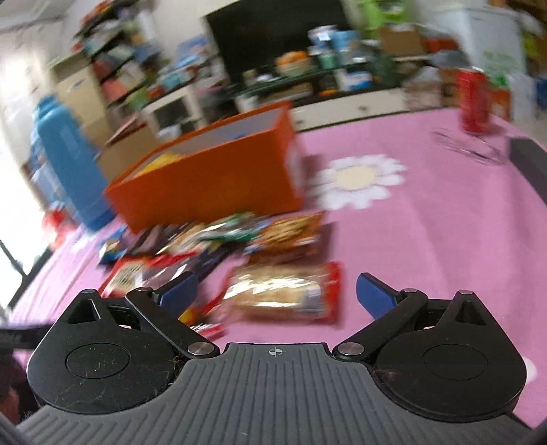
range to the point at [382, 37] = 48.5 in
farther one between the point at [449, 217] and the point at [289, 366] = the point at [449, 217]
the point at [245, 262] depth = 9.2 in
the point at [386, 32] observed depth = 47.1 in
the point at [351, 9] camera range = 55.2 in
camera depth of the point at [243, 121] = 15.9 in
